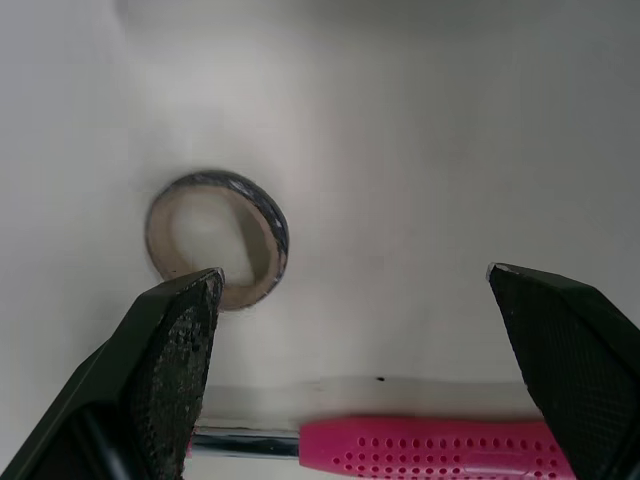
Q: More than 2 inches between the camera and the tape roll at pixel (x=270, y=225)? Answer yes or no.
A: Yes
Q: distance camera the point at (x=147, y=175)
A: About 4.7 inches
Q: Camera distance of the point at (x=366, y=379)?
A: About 6.0 inches
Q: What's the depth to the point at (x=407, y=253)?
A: About 5.1 inches
